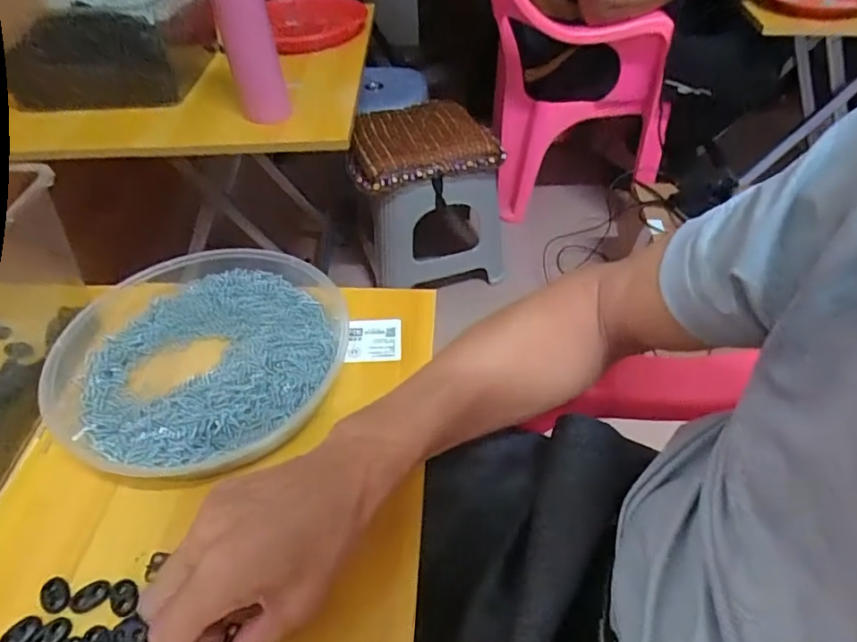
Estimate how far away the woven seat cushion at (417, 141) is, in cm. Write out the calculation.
Opposite edges: (348, 169), (496, 138)
True size ≈ 30.5 cm
Size in the image = √((496 − 348)² + (169 − 138)²) = 151 px
Focal length ≈ 540 px
Distance from the camera = focal length × true size / size in the image = 540 × 30.5 / 151 = 109.1 cm
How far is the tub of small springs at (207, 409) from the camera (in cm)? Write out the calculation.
Opposite edges: (43, 364), (341, 362)
True size ≈ 24.7 cm
Size in the image = √((341 − 43)² + (364 − 362)²) = 298 px
Distance from the camera = focal length × true size / size in the image = 540 × 24.7 / 298 = 44.8 cm
